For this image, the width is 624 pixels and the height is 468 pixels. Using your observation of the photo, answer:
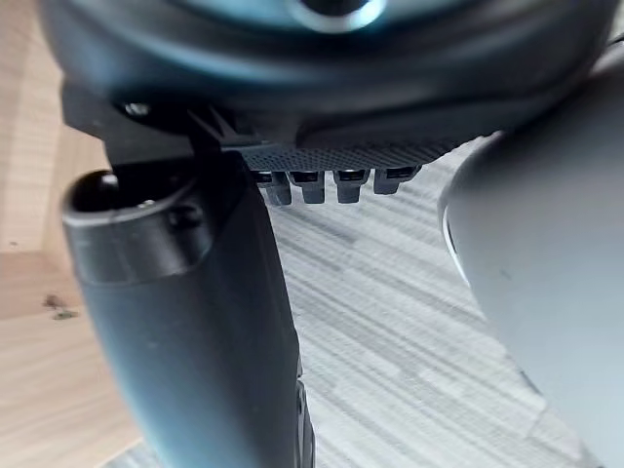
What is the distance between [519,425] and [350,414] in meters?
0.315

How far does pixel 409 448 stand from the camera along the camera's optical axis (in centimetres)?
59.1

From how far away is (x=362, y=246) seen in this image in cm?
61.5

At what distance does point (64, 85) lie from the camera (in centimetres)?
4.5

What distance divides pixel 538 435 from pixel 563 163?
645 mm

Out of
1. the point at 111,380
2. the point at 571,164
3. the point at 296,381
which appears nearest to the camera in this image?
the point at 571,164

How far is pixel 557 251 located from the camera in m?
0.065

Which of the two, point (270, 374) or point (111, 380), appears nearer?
point (270, 374)

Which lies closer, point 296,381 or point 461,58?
point 461,58

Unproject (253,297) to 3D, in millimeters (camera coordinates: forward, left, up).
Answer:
(62, 14, -13)

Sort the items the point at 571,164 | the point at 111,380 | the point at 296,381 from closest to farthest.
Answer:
the point at 571,164 < the point at 296,381 < the point at 111,380

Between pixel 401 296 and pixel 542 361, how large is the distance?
1.742 feet

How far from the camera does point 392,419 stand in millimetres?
603

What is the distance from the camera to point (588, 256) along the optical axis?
0.060 meters

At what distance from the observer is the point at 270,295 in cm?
6.9

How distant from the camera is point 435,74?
4.7cm

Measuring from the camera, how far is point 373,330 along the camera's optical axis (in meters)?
0.611

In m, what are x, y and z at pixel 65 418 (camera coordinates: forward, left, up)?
(0.609, 0.532, -0.383)

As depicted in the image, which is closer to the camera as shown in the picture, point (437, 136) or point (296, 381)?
point (437, 136)

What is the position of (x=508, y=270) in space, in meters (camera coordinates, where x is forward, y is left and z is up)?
(0.075, -0.049, -0.008)

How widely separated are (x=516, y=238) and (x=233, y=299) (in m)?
0.068
